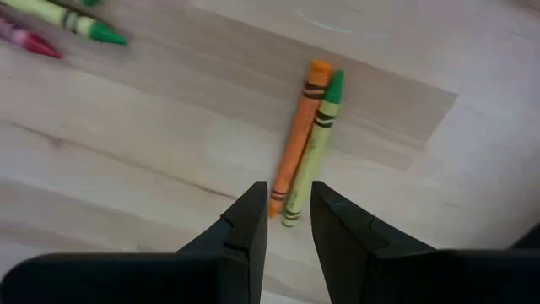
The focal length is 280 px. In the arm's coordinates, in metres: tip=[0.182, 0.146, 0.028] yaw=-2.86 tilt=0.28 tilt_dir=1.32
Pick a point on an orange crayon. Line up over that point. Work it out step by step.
Orange crayon: at (296, 134)
Going straight down, the gripper lands at: (302, 149)
Error right in the picture: about -0.003 m
Error up in the picture: about 0.007 m
Picture right, in the arm's axes = (cos(yaw), sin(yaw)) = (cos(-2.86), sin(-2.86)) = (-0.961, -0.278)
Picture up, in the arm's axes = (-sin(yaw), cos(yaw)) = (0.278, -0.961)
Move = error right * picture right + error up * picture up = -0.003 * (-0.961, -0.278) + 0.007 * (0.278, -0.961) = (0.005, -0.006) m
New position = tip + move = (0.182, 0.146) + (0.005, -0.006) = (0.187, 0.140) m
Length of the move = sqrt(0.005^2 + (-0.006)^2) = 0.008 m
Lined up before moving (within 0.02 m)? 0.008 < 0.02, so yes
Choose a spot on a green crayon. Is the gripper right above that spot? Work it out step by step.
Green crayon: at (314, 144)
Going straight down, the gripper lands at: (302, 149)
Error right in the picture: about 0.005 m
Error up in the picture: about 0.004 m
Picture right, in the arm's axes = (cos(yaw), sin(yaw)) = (cos(-2.86), sin(-2.86)) = (-0.961, -0.278)
Picture up, in the arm's axes = (-sin(yaw), cos(yaw)) = (0.278, -0.961)
Move = error right * picture right + error up * picture up = 0.005 * (-0.961, -0.278) + 0.004 * (0.278, -0.961) = (-0.004, -0.005) m
New position = tip + move = (0.182, 0.146) + (-0.004, -0.005) = (0.178, 0.141) m
Length of the move = sqrt((-0.004)^2 + (-0.005)^2) = 0.006 m
Lined up (within 0.02 m)? 0.006 < 0.02, so yes
